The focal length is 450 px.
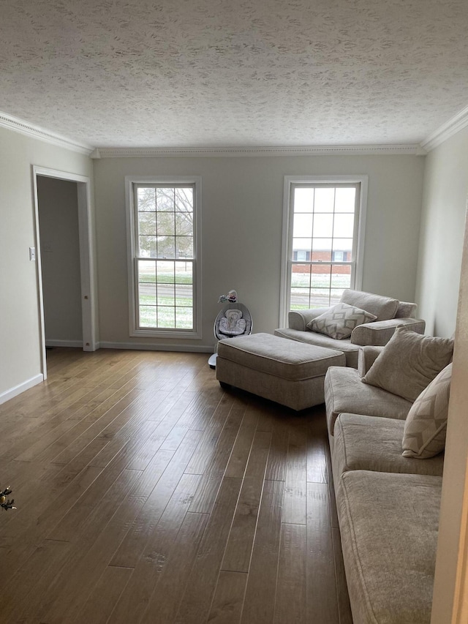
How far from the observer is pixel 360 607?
53.6 inches

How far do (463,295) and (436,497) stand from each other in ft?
4.36

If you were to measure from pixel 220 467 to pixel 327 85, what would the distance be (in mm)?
2744

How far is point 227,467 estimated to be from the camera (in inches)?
119

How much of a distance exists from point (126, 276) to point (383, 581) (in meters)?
5.32

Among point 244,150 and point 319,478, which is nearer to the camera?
point 319,478

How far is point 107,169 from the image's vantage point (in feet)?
19.5

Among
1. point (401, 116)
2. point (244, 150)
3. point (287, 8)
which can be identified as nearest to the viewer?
point (287, 8)

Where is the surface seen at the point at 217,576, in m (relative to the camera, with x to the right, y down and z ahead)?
(-0.07, 1.19, 2.03)

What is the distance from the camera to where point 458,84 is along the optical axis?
10.4ft

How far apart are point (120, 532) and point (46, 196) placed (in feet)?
16.7

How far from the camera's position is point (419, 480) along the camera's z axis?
195 centimetres

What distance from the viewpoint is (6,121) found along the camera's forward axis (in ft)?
13.5

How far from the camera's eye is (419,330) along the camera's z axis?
14.8 ft

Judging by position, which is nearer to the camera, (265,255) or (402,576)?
(402,576)

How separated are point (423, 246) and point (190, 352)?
3.22 meters

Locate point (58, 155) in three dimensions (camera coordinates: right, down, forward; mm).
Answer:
(-1974, -1764, 5117)

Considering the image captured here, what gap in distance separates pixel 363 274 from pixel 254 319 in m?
1.50

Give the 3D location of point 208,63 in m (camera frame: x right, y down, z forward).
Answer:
(-0.16, -1.55, 2.83)

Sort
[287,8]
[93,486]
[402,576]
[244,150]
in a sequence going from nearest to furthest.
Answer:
[402,576], [287,8], [93,486], [244,150]

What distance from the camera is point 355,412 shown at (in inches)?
110

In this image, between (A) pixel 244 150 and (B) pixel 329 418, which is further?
(A) pixel 244 150

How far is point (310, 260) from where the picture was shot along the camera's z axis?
19.1 feet
